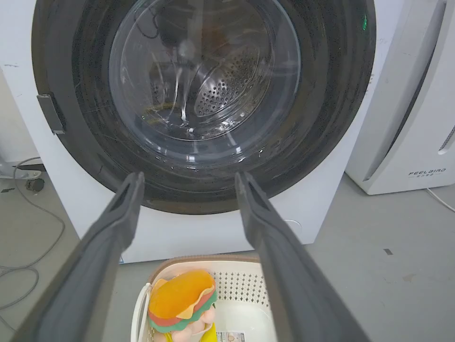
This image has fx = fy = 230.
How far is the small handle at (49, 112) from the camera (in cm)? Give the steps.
Physical size ≈ 6.2 cm
Edge pixels: (42, 93), (58, 134)
Size in the image = √((58 − 42)² + (134 − 93)²) = 44 px
Depth = focal length × physical size ÷ size in the image = 230 × 6.2 ÷ 44 = 32.4 cm
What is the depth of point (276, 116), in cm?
42.2
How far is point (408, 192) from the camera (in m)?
0.80
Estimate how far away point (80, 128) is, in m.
0.36
